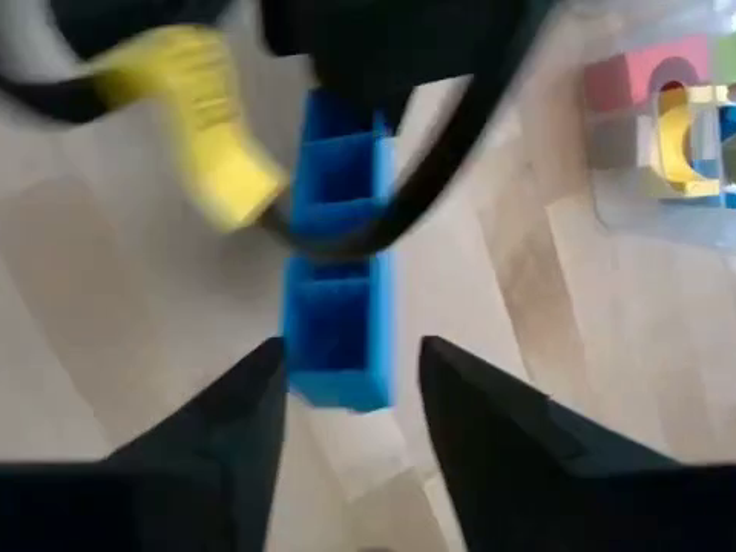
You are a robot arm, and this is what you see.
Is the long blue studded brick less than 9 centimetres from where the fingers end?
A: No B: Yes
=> B
